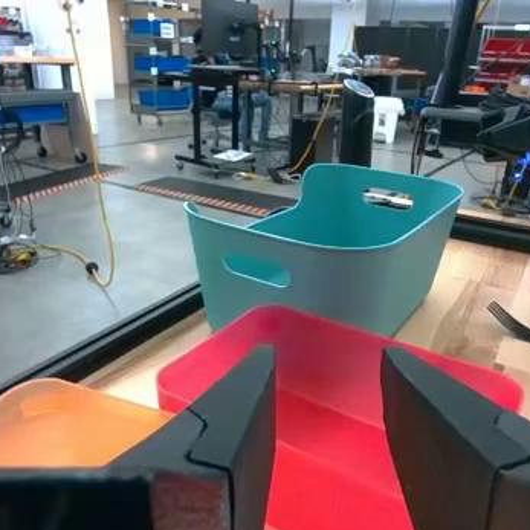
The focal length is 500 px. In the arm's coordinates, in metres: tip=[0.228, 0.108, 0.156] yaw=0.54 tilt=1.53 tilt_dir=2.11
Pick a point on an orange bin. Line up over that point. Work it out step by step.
Orange bin: pixel (55, 425)
Spot straight below the gripper: below the picture
Gap right in the picture: about -0.129 m
Gap up in the picture: about 0.120 m
Picture right, in the arm's axes = (cos(yaw), sin(yaw)) = (cos(0.54), sin(0.54)) = (0.858, 0.514)
Picture up, in the arm's axes = (-sin(yaw), cos(yaw)) = (-0.514, 0.858)
Move = gap right * picture right + gap up * picture up = -0.129 * (0.858, 0.514) + 0.120 * (-0.514, 0.858) = (-0.172, 0.037) m
Goal = tip + move = (0.228, 0.108) + (-0.172, 0.037) = (0.056, 0.145) m
Length of the move = sqrt((-0.172)^2 + 0.037^2) = 0.176 m
Lined up before moving (within 0.02 m)? 0.176 >= 0.02, so no
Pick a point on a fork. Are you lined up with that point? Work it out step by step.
Fork: pixel (523, 333)
Spot straight below the gripper: below the picture
Gap right in the picture: about 0.227 m
Gap up in the picture: about 0.328 m
Picture right, in the arm's axes = (cos(yaw), sin(yaw)) = (cos(0.54), sin(0.54)) = (0.858, 0.514)
Picture up, in the arm's axes = (-sin(yaw), cos(yaw)) = (-0.514, 0.858)
Move = gap right * picture right + gap up * picture up = 0.227 * (0.858, 0.514) + 0.328 * (-0.514, 0.858) = (0.026, 0.398) m
Goal = tip + move = (0.228, 0.108) + (0.026, 0.398) = (0.254, 0.506) m
Length of the move = sqrt(0.026^2 + 0.398^2) = 0.399 m
Lined up (within 0.02 m)? 0.399 >= 0.02, so no
